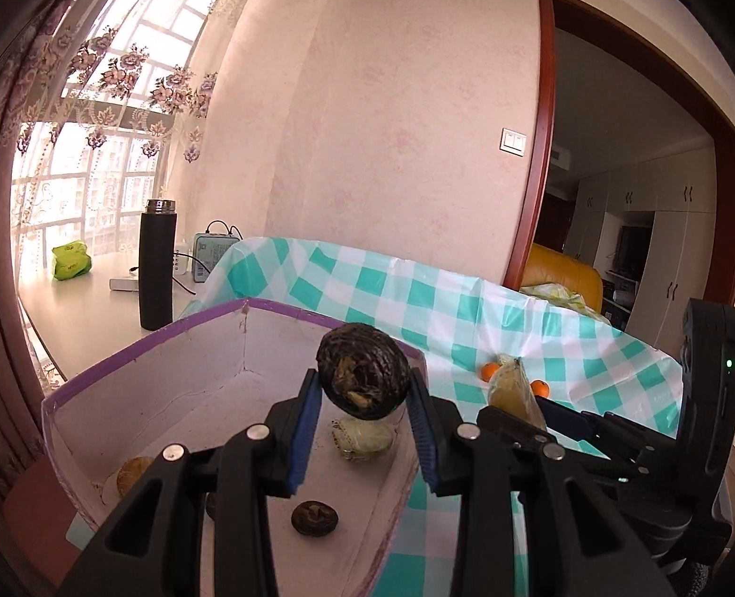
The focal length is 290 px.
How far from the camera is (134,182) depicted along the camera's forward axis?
33.62 inches

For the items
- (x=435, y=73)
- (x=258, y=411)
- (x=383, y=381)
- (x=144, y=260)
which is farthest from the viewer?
(x=435, y=73)

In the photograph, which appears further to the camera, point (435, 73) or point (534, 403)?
point (435, 73)

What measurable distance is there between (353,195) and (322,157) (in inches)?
7.79

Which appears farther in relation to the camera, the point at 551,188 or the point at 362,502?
the point at 551,188

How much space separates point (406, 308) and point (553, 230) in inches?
170.72

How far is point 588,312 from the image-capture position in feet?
4.114

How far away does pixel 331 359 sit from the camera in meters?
0.111

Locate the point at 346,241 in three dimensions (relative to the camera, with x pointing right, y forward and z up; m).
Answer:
(-0.078, 1.065, 0.210)

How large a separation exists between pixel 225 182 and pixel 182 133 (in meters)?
0.294

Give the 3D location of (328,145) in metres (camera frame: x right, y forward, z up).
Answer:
(-0.145, 0.987, 0.579)

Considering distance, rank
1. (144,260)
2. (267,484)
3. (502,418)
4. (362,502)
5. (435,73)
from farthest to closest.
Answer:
(435,73)
(144,260)
(362,502)
(502,418)
(267,484)

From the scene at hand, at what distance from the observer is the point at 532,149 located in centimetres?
81.2

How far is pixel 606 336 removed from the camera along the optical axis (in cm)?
55.7

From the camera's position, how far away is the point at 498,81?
2.535 ft

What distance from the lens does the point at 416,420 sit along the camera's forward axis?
3.76 inches

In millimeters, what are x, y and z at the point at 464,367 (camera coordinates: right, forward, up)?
(199, 559, -141)

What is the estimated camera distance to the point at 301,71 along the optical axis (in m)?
0.714

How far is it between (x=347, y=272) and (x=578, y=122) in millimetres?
4017

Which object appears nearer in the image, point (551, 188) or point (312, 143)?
point (312, 143)

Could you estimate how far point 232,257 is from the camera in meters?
0.373

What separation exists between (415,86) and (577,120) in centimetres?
337.4

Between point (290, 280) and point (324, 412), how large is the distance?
9.97 inches
